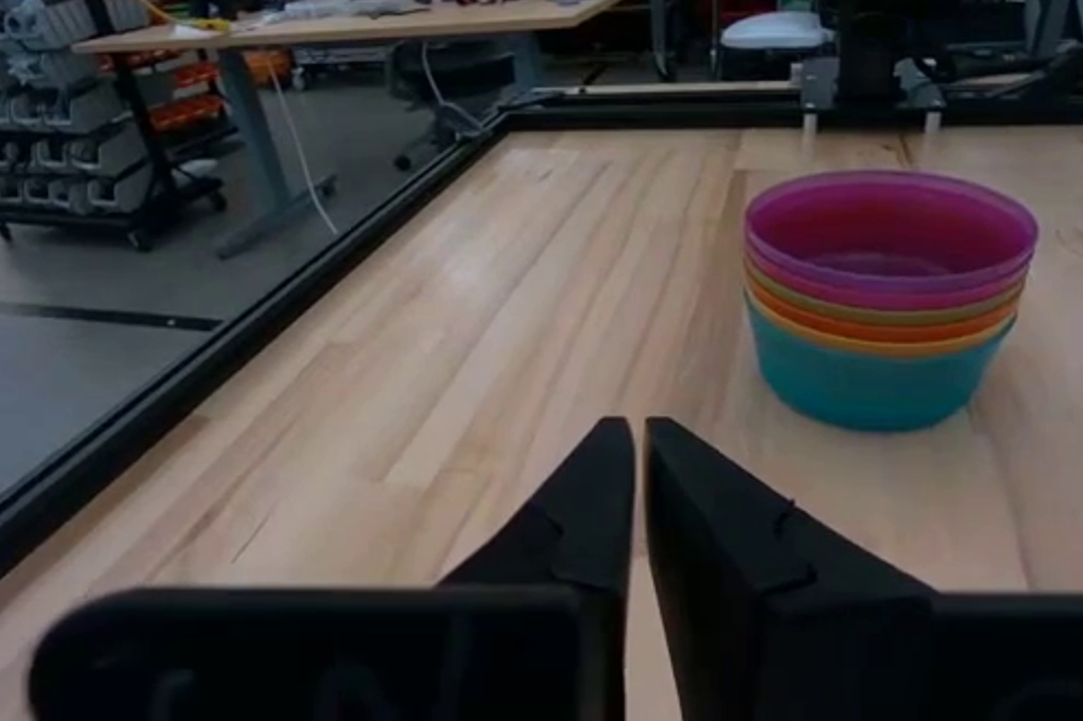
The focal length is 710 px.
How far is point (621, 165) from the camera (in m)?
0.66
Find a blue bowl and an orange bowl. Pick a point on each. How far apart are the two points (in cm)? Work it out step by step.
Blue bowl: at (869, 393), depth ≈ 30.1 cm
Orange bowl: at (810, 318), depth ≈ 29.3 cm
Offset across the image ≈ 4.2 cm
Depth offset = 30.1 − 29.3 = 0.8 cm
Straight-line distance = √(offset across the image² + depth offset²) = √(4.2² + 0.8²) = 4.3 cm
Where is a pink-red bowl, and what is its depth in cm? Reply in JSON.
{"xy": [873, 231], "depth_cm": 35.7}
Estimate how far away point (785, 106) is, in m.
0.71
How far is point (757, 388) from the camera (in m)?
0.35
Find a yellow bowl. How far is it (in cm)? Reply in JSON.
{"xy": [945, 347], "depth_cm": 27.9}
